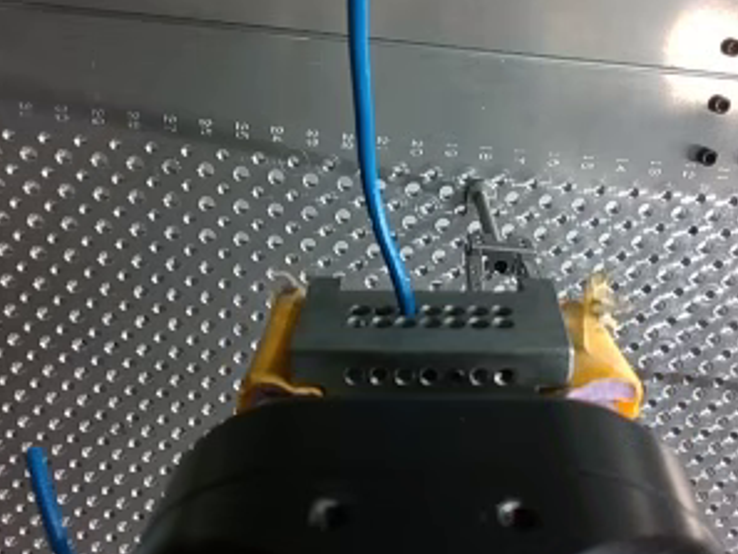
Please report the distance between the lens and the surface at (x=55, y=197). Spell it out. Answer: forty-five centimetres
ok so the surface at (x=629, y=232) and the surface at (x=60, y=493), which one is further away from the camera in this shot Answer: the surface at (x=60, y=493)
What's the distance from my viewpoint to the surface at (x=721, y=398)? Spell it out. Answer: forty-eight centimetres
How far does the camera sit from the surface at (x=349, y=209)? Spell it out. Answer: forty-five centimetres
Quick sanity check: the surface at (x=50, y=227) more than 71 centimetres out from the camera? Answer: no
